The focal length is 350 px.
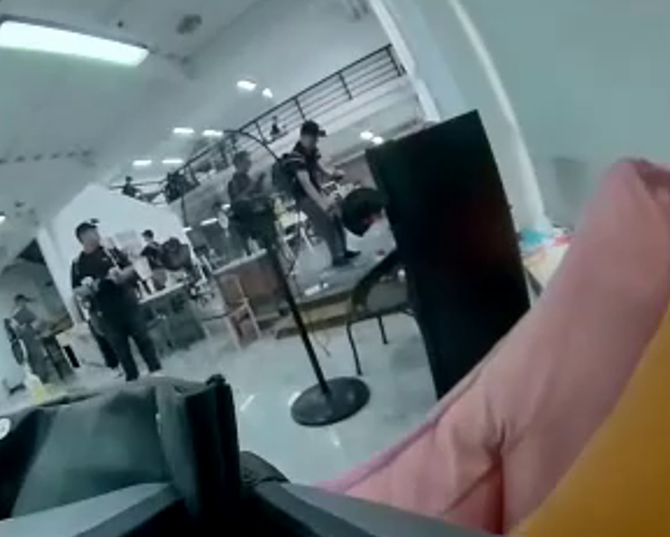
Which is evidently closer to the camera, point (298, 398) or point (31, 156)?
point (298, 398)

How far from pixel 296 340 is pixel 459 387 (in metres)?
2.573

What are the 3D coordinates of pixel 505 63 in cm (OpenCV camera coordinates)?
(78.3, -88.1, 146.2)

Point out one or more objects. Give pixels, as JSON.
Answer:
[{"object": "backpack", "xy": [82, 440]}]

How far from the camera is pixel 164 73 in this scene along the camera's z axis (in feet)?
9.227

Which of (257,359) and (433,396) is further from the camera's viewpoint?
(257,359)

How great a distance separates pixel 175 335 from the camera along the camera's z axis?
13.678 ft

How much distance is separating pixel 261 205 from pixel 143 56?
1719 millimetres

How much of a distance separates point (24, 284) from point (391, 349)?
6029mm

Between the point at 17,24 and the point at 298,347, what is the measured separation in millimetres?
2837

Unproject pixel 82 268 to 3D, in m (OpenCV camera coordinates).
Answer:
(-2.374, -0.052, 2.749)

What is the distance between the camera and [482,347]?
1.299 m

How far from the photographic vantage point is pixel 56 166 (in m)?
3.359

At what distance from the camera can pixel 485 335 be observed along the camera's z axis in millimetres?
1287

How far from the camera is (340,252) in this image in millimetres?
3973

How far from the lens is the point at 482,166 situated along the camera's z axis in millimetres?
1149

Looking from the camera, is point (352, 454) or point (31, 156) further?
point (31, 156)

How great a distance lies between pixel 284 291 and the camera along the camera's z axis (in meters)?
1.650
